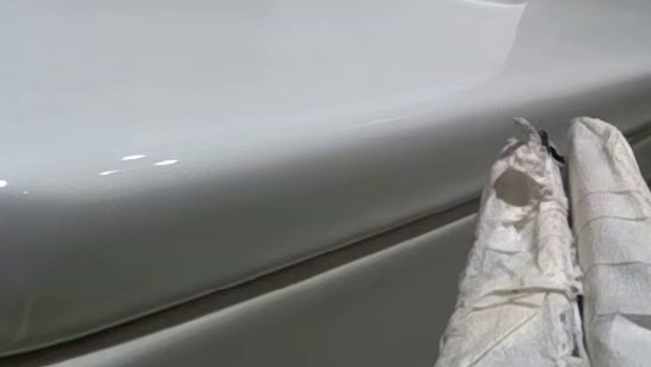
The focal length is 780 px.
* **extra camera distance the surface at x=478, y=55 compared to the surface at x=276, y=349:** 1.8 in
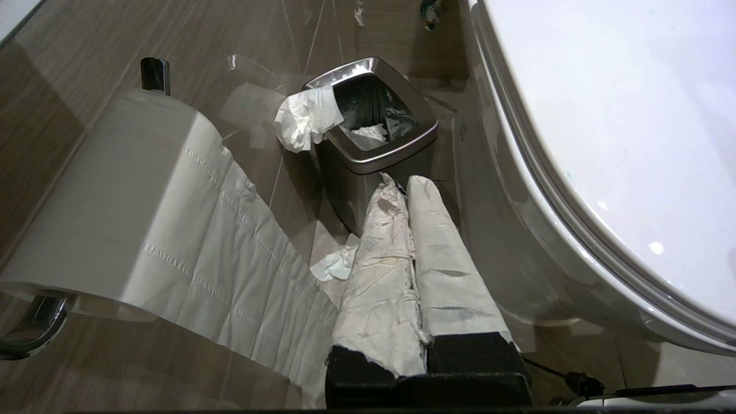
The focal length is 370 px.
* **extra camera distance the surface at x=399, y=84 compared to the wall roll at x=115, y=196:** 19.3 in
